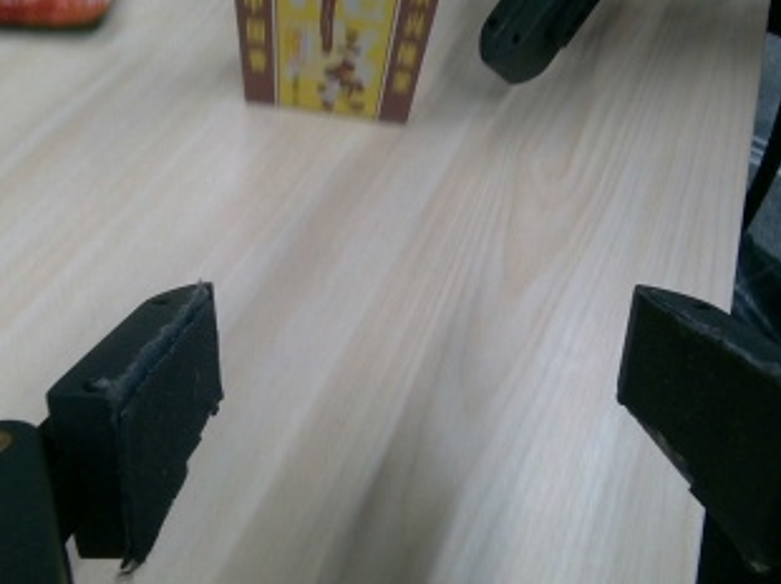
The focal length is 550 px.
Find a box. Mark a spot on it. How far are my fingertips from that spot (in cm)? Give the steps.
Where the fingertips would meet: pixel (419, 318), depth ≈ 11.4 cm
Box: pixel (333, 33), depth ≈ 16.8 cm
Ahead = object depth - fingertip depth = 16.8 - 11.4 = 5.4 cm
Right of the fingertips ≈ -2.2 cm
Down from the fingertips ≈ -8.4 cm
Distance = √(ahead² + right² + down²) = √(5.4² + (-2.2)² + (-8.4)²) = 10.2 cm
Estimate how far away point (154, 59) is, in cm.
19.8
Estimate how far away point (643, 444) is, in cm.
15.2
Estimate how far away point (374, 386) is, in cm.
15.0
